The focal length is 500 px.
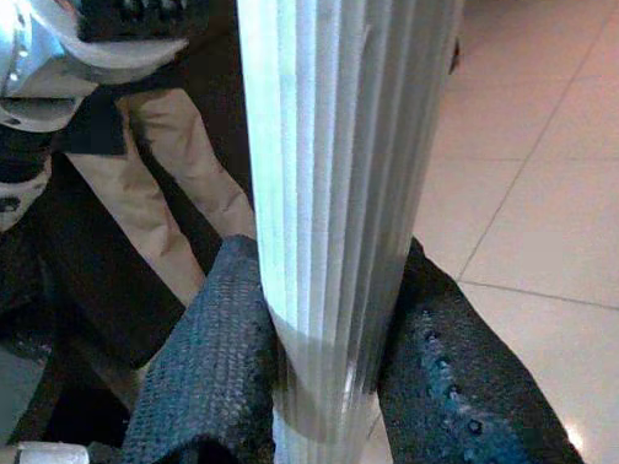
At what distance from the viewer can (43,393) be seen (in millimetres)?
748

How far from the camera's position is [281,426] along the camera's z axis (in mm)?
97

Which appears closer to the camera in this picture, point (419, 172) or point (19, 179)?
point (419, 172)

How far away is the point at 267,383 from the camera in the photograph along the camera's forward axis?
0.210 ft

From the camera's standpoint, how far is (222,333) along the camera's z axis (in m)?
0.065

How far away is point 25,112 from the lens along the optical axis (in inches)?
9.26

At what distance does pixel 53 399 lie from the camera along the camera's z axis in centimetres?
76.4

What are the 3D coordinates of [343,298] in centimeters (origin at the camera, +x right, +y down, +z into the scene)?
(0.4, 0.9, 6.6)

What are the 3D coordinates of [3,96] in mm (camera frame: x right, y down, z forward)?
(-146, -65, 225)

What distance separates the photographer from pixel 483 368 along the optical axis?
0.207ft

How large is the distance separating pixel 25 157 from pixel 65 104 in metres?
0.041

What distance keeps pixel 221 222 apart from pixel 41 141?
93.3 cm

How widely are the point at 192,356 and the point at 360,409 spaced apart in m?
0.041

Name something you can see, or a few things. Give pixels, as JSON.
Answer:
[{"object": "ribbed pole", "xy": [337, 138]}]

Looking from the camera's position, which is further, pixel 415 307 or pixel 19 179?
pixel 19 179

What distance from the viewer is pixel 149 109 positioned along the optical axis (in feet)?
3.254

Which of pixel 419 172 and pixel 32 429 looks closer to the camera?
pixel 419 172

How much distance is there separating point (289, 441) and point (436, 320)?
0.047 metres
